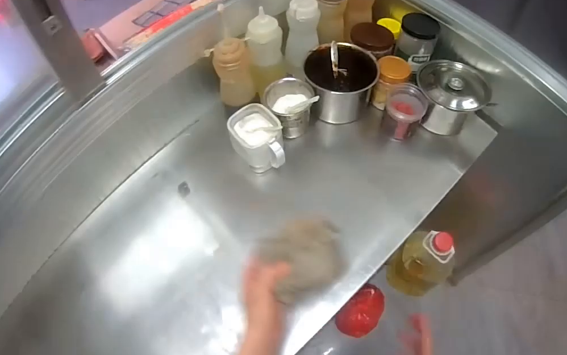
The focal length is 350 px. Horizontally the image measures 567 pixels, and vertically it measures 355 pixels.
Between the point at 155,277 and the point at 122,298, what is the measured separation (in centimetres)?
8.1

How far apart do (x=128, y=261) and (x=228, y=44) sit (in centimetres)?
42.8

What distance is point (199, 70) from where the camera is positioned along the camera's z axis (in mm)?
651

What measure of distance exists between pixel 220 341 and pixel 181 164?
369 millimetres

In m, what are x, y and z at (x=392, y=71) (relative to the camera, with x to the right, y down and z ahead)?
(0.219, -0.225, 0.682)

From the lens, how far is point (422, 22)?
64.5cm

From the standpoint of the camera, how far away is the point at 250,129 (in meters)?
0.678

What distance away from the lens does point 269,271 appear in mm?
395

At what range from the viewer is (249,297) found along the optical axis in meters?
0.395

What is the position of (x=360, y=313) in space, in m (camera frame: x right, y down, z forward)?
(0.281, 0.512, 1.221)

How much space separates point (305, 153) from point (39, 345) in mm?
729

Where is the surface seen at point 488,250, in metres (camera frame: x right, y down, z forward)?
(0.870, 0.299, 1.286)

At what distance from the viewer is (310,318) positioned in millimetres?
600

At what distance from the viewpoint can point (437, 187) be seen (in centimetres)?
78.5

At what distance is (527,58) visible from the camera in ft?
1.792

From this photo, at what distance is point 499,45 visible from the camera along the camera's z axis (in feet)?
1.880

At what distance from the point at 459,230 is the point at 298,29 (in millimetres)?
1039

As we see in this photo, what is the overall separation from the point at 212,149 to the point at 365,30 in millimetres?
432
